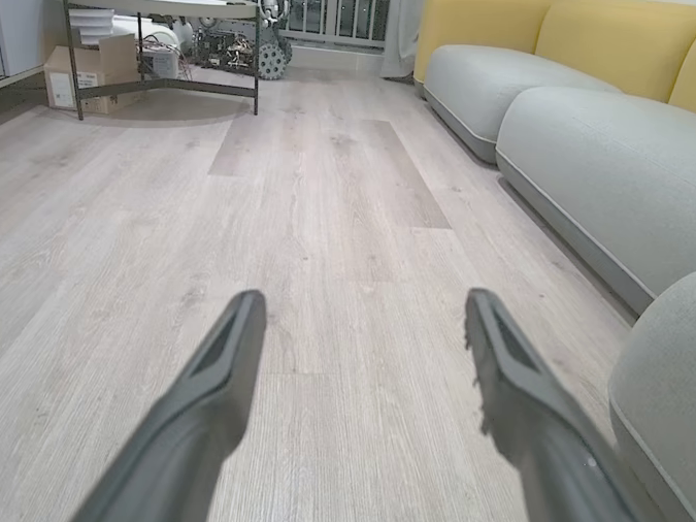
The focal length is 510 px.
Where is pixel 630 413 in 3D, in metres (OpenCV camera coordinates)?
(0.375, 0.203, 0.652)

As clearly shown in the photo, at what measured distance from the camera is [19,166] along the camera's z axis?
1532mm

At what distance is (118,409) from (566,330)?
84.2 cm

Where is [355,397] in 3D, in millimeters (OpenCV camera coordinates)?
(11, 222, 831)

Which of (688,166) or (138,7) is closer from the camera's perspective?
(688,166)

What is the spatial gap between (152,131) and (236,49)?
1.345 meters

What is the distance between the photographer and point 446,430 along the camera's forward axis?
0.782 meters

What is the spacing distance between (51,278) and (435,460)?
833 millimetres

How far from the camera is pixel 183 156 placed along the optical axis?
5.653ft

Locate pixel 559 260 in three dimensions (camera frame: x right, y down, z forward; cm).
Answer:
(55.7, -0.2, 130.5)

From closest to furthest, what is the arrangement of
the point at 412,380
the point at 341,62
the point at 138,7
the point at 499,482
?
the point at 499,482 < the point at 412,380 < the point at 138,7 < the point at 341,62

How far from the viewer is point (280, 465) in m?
0.707

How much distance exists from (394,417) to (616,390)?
0.327 meters

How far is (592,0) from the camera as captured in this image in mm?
2284

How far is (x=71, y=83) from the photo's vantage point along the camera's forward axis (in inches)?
76.50

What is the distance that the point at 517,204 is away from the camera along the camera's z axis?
1.609 metres

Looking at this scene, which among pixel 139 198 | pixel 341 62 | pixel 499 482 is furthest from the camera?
pixel 341 62

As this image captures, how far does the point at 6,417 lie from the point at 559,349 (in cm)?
93.3

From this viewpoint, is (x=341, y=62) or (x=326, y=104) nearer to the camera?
(x=326, y=104)

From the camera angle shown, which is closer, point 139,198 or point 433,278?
point 433,278

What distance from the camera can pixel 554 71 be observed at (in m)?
1.977

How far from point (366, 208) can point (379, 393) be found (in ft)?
2.458

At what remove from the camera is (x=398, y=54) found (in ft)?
10.906
